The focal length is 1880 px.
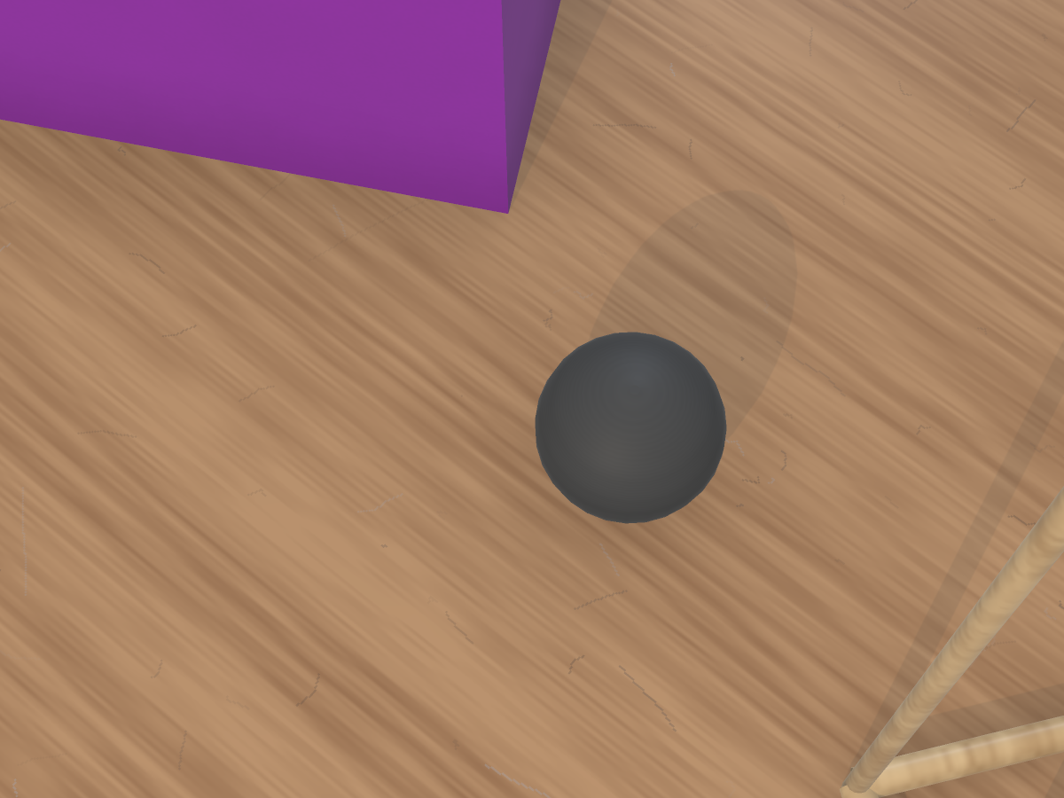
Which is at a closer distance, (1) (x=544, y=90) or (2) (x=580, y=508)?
(2) (x=580, y=508)

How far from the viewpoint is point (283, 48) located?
38.9cm

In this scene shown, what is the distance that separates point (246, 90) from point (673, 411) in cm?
11.9

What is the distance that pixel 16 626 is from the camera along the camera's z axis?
1.303 feet

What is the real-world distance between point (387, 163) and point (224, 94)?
3.9cm

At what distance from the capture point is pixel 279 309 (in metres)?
0.42

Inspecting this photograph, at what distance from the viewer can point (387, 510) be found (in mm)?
407

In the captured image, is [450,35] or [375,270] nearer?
[450,35]

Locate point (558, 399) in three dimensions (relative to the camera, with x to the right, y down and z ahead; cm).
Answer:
(0.5, 0.0, 38.1)

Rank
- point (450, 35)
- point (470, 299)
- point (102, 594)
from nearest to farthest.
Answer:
point (450, 35) < point (102, 594) < point (470, 299)

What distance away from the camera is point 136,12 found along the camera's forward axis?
388mm

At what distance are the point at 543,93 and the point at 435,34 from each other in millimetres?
78

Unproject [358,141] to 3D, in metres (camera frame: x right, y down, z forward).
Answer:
(-0.038, -0.057, 0.418)

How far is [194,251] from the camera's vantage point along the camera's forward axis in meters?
0.43

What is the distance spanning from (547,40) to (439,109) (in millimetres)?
58

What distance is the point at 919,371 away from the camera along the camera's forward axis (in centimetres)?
41.9

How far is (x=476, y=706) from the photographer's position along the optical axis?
0.39 metres

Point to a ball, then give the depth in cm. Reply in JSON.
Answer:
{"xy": [630, 427], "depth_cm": 37.3}
